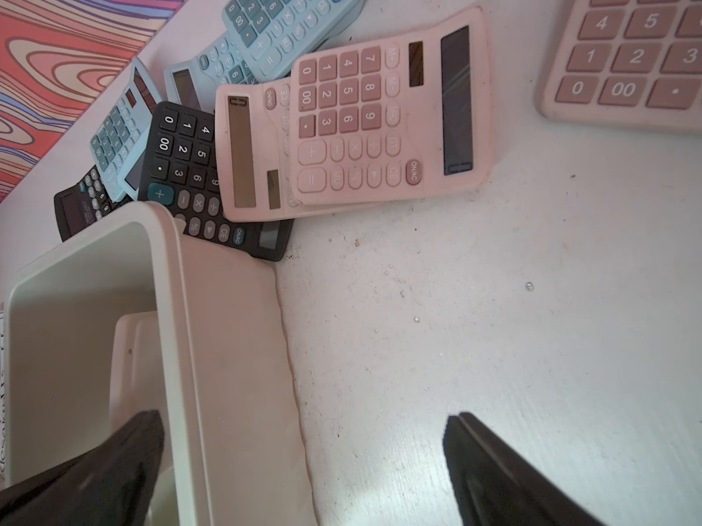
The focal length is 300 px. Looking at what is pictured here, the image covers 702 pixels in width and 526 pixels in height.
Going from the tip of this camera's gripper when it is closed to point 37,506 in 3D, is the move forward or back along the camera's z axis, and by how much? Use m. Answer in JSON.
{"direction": "back", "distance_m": 0.040}

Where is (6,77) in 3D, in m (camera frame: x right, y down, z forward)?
(-0.540, -0.273, 0.387)

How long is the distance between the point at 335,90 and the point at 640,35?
0.185m

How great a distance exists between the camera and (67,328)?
0.800 feet

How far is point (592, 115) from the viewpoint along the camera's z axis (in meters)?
0.210

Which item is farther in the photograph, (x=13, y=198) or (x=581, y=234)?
(x=13, y=198)

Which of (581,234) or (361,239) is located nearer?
(581,234)

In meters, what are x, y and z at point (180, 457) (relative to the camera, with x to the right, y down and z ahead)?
(-0.088, 0.093, 0.140)

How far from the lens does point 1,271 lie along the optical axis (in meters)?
0.534

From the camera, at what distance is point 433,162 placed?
22.5 centimetres

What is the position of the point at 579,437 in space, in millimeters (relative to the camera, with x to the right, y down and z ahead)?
(141, 103, 209)

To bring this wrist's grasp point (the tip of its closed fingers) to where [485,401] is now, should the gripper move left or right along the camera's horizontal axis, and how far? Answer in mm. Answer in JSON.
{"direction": "right", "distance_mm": 107}

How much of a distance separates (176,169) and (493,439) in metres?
0.298

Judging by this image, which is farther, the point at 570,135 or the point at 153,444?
the point at 570,135

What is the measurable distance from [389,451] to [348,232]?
0.173 metres

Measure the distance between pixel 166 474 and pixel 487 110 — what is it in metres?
0.414

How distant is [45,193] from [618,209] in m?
0.803

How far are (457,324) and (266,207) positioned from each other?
0.181 meters

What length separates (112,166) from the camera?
361 mm

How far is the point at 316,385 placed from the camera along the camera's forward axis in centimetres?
27.0

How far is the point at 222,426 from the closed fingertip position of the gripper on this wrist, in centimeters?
10.4

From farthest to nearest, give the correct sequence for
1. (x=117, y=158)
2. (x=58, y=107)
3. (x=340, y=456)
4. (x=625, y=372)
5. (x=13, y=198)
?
(x=13, y=198)
(x=58, y=107)
(x=117, y=158)
(x=340, y=456)
(x=625, y=372)

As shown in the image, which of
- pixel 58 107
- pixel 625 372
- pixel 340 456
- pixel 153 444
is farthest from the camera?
pixel 58 107

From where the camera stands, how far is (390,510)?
242mm

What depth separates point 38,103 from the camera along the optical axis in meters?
0.438

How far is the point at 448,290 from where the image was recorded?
0.788 ft

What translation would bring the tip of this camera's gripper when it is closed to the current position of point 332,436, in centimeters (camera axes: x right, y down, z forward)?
(-0.5, 9.4, 16.8)
